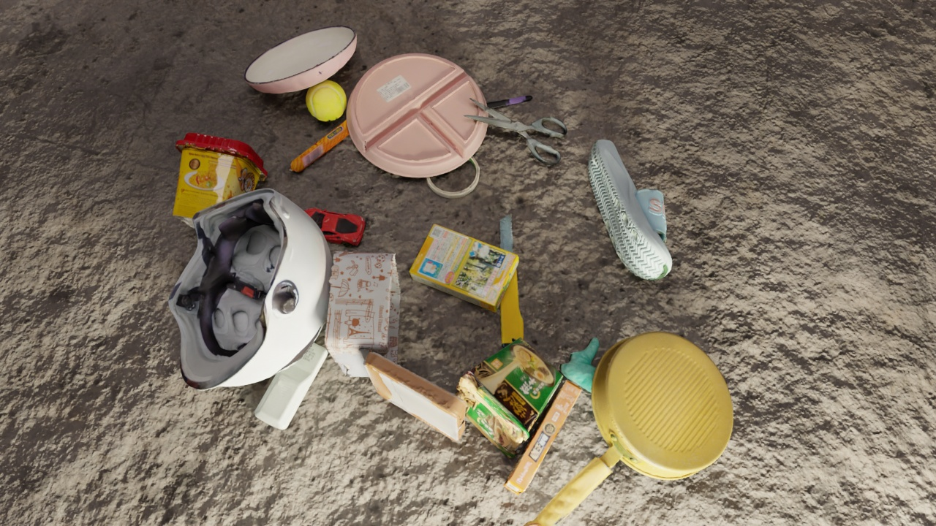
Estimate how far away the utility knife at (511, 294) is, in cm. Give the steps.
Edges: (508, 214), (512, 341)
Physical size across the view: about 18.9 cm
Size in the image = sqrt((512 - 508)^2 + (341 - 214)^2) = 127 px
Focal length: about 670 px
Depth = focal length * physical size / size in the image = 670 * 18.9 / 127 = 99.7 cm
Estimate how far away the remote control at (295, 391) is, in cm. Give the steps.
Edges: (314, 343), (268, 425)
Physical size across the view: about 13.0 cm
Size in the image = sqrt((314 - 268)^2 + (425 - 343)^2) = 94 px
Depth = focal length * physical size / size in the image = 670 * 13.0 / 94 = 92.7 cm
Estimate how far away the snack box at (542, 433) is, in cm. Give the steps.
Edges: (575, 384), (512, 491)
Physical size across the view: about 16.3 cm
Size in the image = sqrt((575 - 512)^2 + (491 - 384)^2) = 124 px
Depth = focal length * physical size / size in the image = 670 * 16.3 / 124 = 88.1 cm
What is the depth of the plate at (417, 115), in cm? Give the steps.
Edges: (347, 125), (487, 125)
Physical size across the view: about 22.5 cm
Size in the image = 487 - 347 = 140 px
Depth = focal length * physical size / size in the image = 670 * 22.5 / 140 = 107.7 cm
